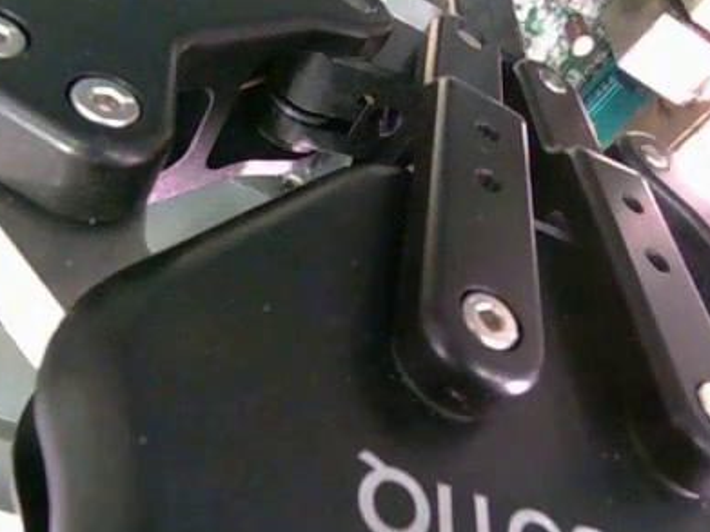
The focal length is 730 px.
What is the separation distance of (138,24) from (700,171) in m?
0.154

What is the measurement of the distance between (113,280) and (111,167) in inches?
0.51

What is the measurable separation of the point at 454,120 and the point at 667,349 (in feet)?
0.123

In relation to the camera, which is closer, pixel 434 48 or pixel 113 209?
pixel 113 209

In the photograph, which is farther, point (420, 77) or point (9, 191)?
point (420, 77)

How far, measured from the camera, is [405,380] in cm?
6.5

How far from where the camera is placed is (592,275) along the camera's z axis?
0.278ft

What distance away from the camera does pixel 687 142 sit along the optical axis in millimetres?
190

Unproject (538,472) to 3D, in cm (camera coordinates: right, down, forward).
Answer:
(1.6, 1.8, 6.3)

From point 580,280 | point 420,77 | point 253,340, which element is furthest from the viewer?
point 420,77

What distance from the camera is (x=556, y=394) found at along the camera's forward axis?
7.1cm

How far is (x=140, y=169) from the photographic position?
0.237ft

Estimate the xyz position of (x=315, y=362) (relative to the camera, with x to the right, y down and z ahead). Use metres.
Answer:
(-0.003, 0.008, 0.062)

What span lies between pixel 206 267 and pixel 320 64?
1.88 inches

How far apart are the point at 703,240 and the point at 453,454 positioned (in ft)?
0.206

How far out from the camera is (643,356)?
0.072 m

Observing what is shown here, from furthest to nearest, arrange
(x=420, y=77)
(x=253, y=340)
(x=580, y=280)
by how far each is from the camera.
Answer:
(x=420, y=77) → (x=580, y=280) → (x=253, y=340)

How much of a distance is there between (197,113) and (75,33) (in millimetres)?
19

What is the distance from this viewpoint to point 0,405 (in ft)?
0.453

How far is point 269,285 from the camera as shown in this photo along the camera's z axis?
6.6cm

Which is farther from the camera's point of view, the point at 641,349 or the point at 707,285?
the point at 707,285

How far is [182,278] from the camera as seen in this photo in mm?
63

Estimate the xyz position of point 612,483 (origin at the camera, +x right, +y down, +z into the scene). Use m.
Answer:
(0.024, 0.020, 0.066)
